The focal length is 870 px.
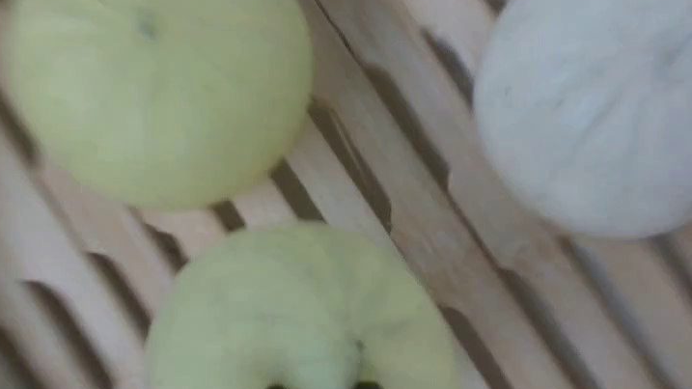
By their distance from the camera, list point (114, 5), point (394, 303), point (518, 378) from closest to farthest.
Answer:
point (394, 303) → point (114, 5) → point (518, 378)

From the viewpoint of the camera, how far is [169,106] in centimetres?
15.1

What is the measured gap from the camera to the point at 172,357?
5.13 inches

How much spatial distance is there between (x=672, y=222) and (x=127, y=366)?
10.8cm

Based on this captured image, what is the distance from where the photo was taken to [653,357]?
7.03 inches

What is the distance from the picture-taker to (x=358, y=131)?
7.10 inches

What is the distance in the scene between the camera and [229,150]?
158mm

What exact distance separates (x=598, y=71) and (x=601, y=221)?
0.026m

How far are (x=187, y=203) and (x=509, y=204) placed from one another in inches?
2.56

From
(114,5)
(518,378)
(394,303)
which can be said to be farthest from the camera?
(518,378)

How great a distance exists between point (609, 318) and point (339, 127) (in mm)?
66

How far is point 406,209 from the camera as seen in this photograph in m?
0.179

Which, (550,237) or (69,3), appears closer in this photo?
(69,3)

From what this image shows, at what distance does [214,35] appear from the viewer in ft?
0.502

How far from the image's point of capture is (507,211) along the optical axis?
7.07 inches

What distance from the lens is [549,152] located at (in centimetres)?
15.3

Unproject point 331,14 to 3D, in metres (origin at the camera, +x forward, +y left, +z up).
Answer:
(0.182, 0.003, 0.037)

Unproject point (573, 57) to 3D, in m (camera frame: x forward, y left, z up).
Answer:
(0.151, -0.038, 0.023)

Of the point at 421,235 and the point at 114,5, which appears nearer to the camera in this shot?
the point at 114,5

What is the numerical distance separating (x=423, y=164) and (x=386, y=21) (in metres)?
0.030

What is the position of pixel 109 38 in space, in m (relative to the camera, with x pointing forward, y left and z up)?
(0.149, 0.041, 0.027)

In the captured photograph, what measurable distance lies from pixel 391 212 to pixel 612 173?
0.045 metres

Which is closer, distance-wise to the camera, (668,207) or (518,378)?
(668,207)
